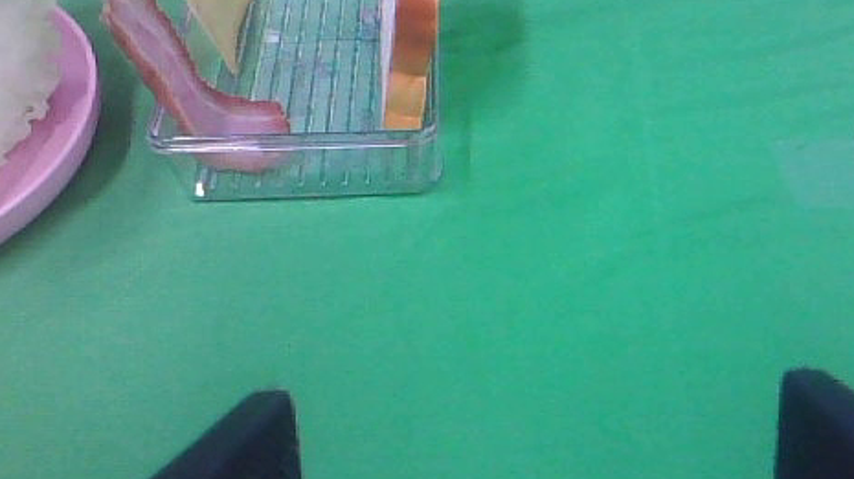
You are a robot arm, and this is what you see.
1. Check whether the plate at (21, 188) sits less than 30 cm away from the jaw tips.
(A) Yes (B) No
(B)
